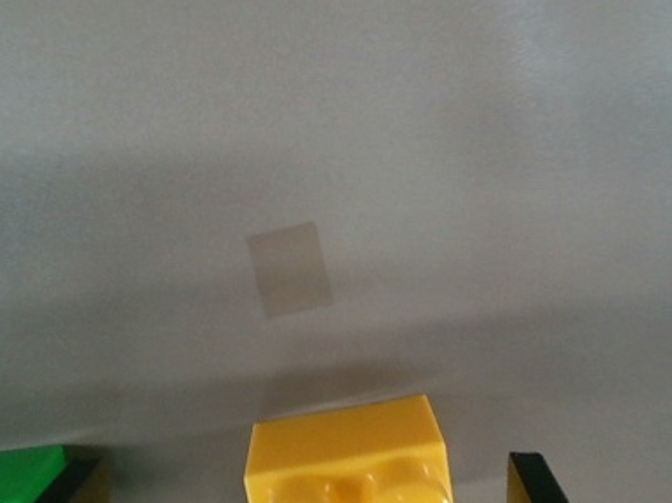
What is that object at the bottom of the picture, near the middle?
A yellow plastic toy brick
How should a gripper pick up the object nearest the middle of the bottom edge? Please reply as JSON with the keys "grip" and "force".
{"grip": "pinch two opposite flat sides", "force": "gentle but firm"}
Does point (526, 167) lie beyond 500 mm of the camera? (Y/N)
N
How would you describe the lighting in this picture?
Dim, with soft shadows
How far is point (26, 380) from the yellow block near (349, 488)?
~119 mm
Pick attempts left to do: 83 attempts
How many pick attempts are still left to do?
There are 83 attempts left to do.
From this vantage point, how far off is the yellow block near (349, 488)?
~215 mm
